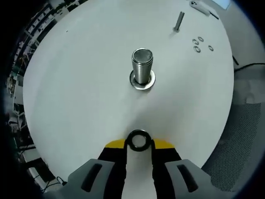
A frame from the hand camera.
When you look at this picture and think about how far things are from the camera, which would you say is nearer, the white table at (74, 83) or the threaded stud at (141, 68)?
the threaded stud
From this vantage point, how far off is the washer at (138, 141), in mm?
around 126 millimetres
Quick sanity check: the point at (76, 162) more than 300 millimetres out from the camera?
no
What's the z-distance of the point at (160, 99) from the camera, in mm?
around 132 millimetres
Tell me how far into the scene the point at (92, 35) sits, measured from the camera. In mm, please.
around 158 millimetres
How much more distant than the point at (176, 83) is the point at (107, 31), in mm?
around 22 millimetres
